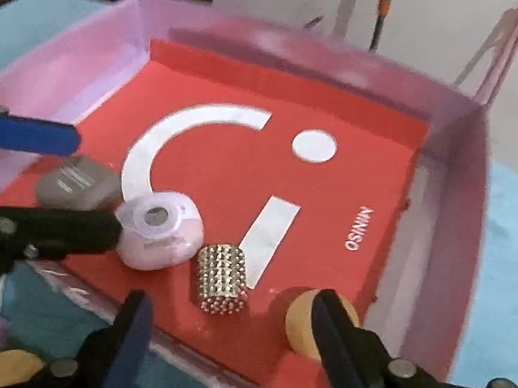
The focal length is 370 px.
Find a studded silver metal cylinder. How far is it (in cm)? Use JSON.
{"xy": [221, 268], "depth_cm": 18.5}
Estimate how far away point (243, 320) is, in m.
0.190
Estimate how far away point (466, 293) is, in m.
0.131
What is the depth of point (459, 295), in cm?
13.7
